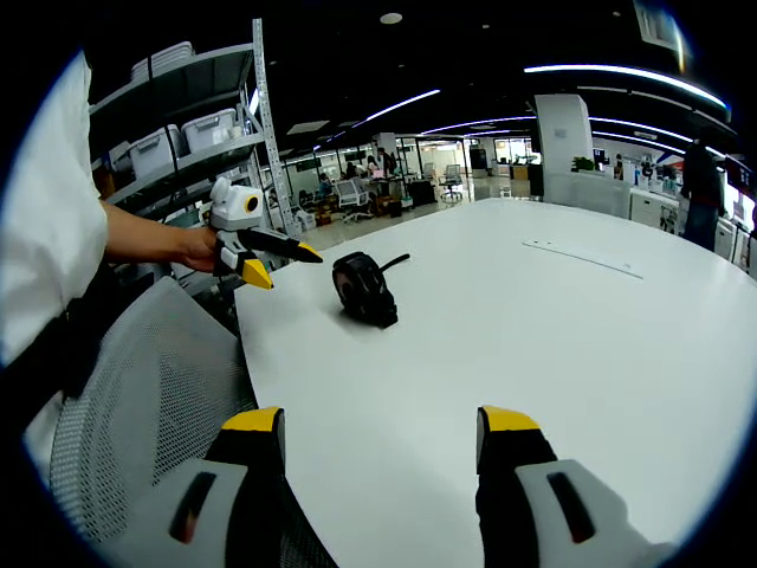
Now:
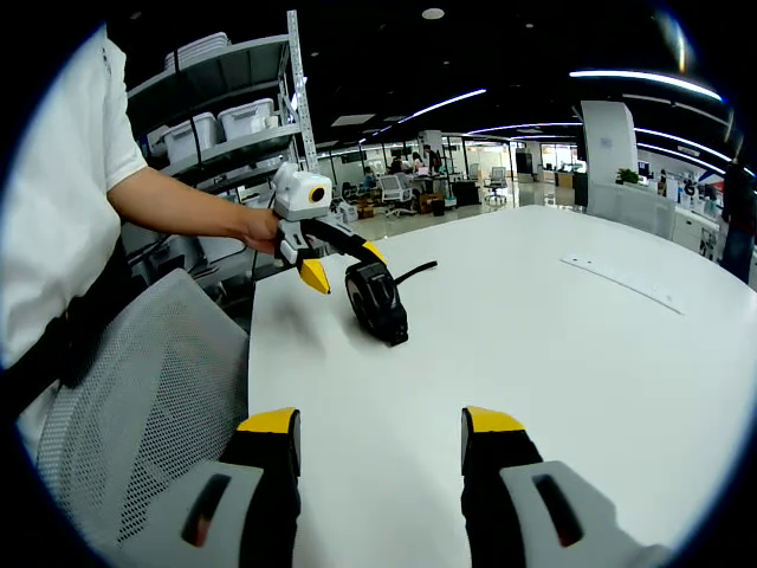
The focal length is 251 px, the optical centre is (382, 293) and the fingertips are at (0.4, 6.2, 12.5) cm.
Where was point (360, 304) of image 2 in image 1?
[349, 294]
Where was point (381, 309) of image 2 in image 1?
[371, 295]
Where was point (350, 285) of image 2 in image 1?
[339, 277]
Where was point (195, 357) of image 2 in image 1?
[194, 361]
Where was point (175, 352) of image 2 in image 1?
[173, 356]
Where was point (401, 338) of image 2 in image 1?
[392, 320]
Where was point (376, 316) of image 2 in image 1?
[367, 302]
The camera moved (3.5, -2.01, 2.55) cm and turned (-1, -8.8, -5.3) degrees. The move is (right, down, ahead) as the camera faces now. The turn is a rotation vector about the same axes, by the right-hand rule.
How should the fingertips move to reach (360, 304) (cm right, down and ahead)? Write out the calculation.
Same point in image 1: (349, 294)
Lens distortion: small
Without the rotation = (349, 294) rotated by (1, 8.8, 5.3) degrees = (388, 288)
Disparity in x = 388 - 360 = 28 px
Pixels from centre = 388 - 382 = 6 px
Depth = (focal length * move right - pixels from centre * move ahead) / disparity = (251 * 3.5 - 6 * 2.55) / 28 = (878.5 - 15.3) / 28 = 863.2 / 28 = 30.8 cm
Right of the camera = (x - centre x) * depth / focal length = (360 - 382) * 30.8 / 251 = -2.7 cm
Down from the camera = (y - centre y) * depth / focal length = (304 - 293) * 30.8 / 251 = 1.3 cm
Offset = (right, down, depth) - fingertips = (-2.7, 1.3, 30.8) - (0.4, 6.2, 12.5) = (-3.1, -4.9, 18.3) cm
Between the fingers? no
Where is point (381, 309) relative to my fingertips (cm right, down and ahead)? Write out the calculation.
Same point in image 1: (371, 295)
Lens distortion: small
Without the rotation = (371, 295) rotated by (1, 8.8, 5.3) degrees = (410, 291)
Disparity in x = 410 - 381 = 29 px
Pixels from centre = 410 - 382 = 28 px
Depth = (focal length * move right - pixels from centre * move ahead) / disparity = (251 * 3.5 - 28 * 2.55) / 29 = (878.5 - 71.4) / 29 = 807.1 / 29 = 27.8 cm
Right of the camera = (x - centre x) * depth / focal length = (381 - 382) * 27.8 / 251 = -0.1 cm
Down from the camera = (y - centre y) * depth / focal length = (309 - 293) * 27.8 / 251 = 1.8 cm
Offset = (right, down, depth) - fingertips = (-0.1, 1.8, 27.8) - (0.4, 6.2, 12.5) = (-0.5, -4.4, 15.3) cm
Between the fingers? no
